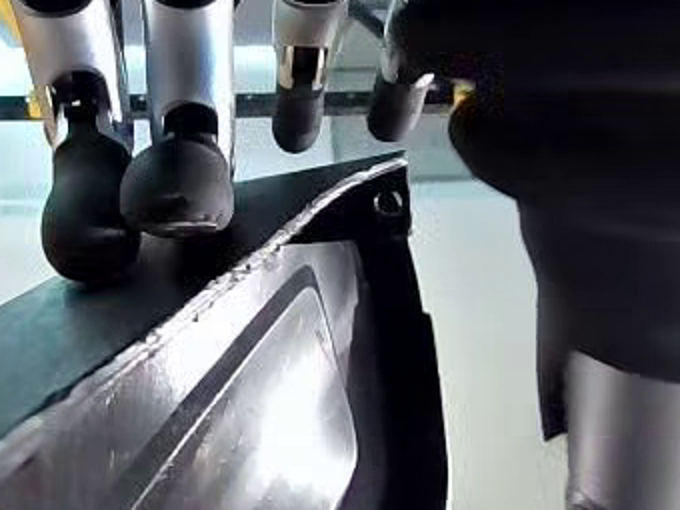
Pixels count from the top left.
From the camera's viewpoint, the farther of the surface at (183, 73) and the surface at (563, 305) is the surface at (183, 73).
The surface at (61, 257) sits 11.6 cm from the camera.
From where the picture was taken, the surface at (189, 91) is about 12.6 cm away.
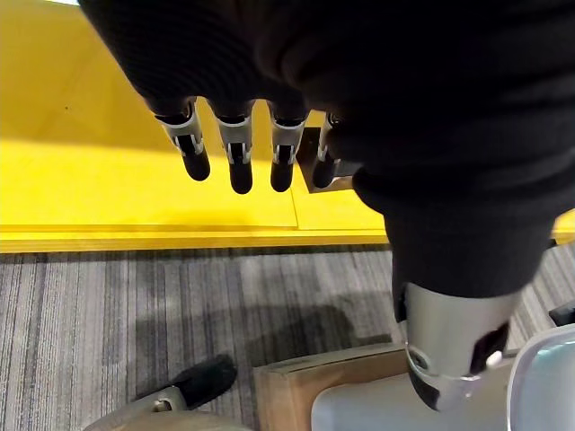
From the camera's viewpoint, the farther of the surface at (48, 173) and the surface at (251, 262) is the surface at (251, 262).
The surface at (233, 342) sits 53.1 cm from the camera.
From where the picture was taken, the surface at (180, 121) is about 12.3 cm away.
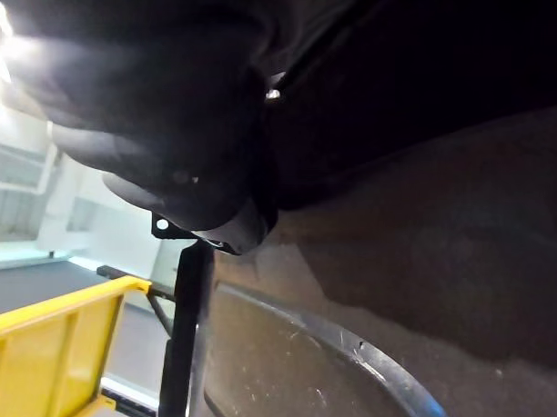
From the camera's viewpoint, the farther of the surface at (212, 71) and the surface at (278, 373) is the surface at (278, 373).
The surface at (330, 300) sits 8.7 cm from the camera.
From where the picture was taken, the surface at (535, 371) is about 6.8 cm away.
